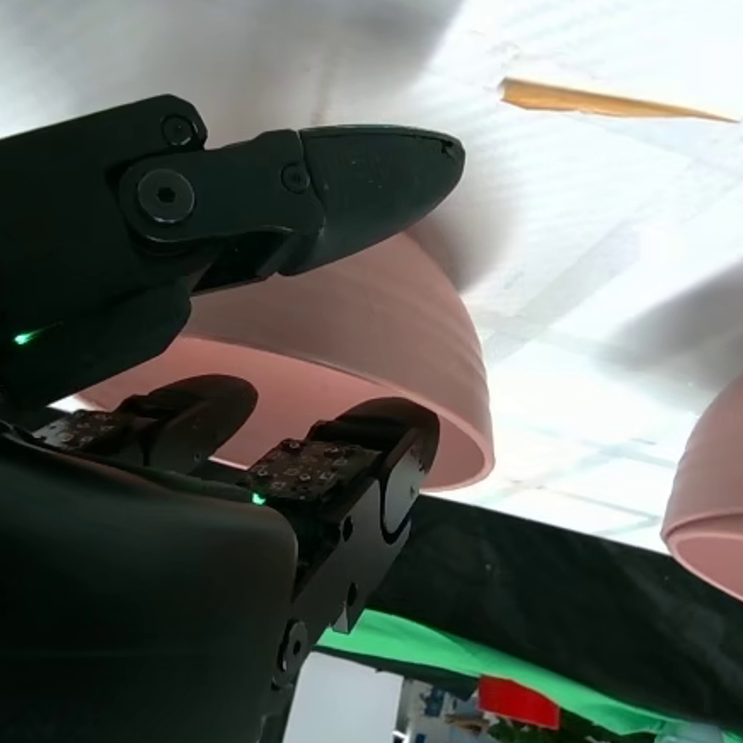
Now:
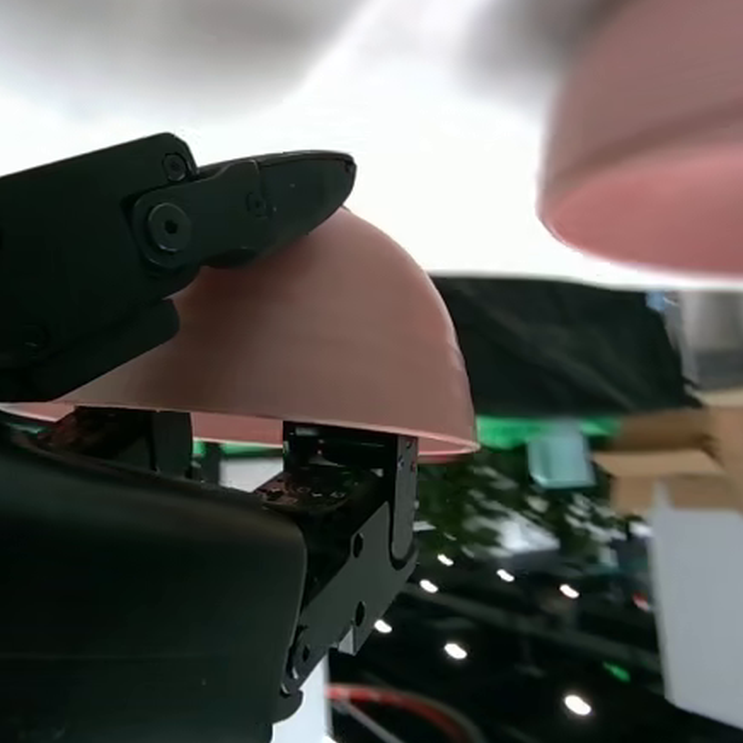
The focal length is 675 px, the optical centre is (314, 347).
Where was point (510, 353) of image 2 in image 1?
[646, 625]
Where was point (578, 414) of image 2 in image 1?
[723, 724]
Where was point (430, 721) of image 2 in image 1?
out of view
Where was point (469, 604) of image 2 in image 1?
out of view
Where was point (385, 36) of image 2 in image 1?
[533, 319]
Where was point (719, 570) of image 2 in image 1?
out of view
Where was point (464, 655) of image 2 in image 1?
out of view
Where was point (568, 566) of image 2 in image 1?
out of view
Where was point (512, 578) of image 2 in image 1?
out of view
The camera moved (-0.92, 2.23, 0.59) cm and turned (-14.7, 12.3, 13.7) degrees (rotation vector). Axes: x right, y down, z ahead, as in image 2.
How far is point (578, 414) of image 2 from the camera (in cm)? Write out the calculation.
In image 1: (723, 724)
Lens distortion: too large to triangulate
Estimated depth ≈ 92.3 cm
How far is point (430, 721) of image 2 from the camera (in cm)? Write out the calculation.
In image 1: out of view, so can't triangulate
Estimated depth ≈ 445.6 cm
